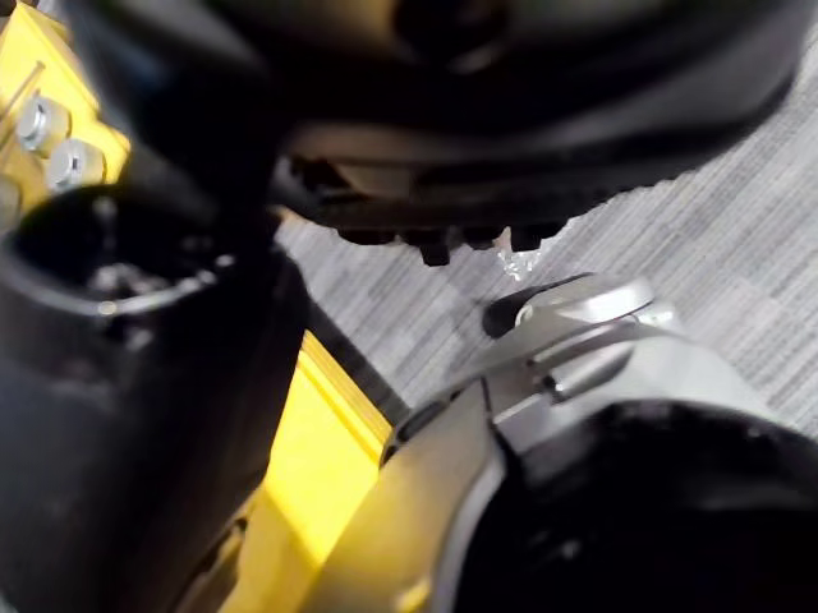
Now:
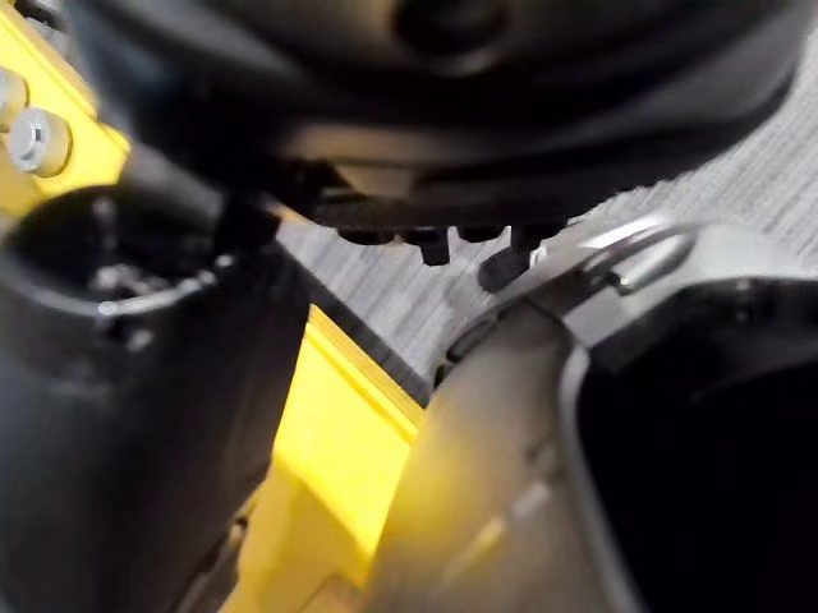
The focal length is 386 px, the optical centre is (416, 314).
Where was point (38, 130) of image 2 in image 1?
[76, 160]
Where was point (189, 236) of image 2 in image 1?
on the gripper
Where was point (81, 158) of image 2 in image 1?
hidden
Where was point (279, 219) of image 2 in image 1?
on the gripper
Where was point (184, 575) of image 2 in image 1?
on the gripper
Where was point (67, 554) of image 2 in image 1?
on the gripper
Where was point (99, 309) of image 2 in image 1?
on the gripper
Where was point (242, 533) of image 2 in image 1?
on the gripper
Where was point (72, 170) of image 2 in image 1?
hidden
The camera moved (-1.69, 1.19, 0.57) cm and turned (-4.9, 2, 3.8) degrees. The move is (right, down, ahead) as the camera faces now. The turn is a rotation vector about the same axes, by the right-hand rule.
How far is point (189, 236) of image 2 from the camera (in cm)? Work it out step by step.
In image 1: it moves with the camera, so can't triangulate
Depth: about 4.8 cm
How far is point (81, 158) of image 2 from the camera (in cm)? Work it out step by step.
In image 1: hidden, so can't triangulate
Depth: about 53.8 cm
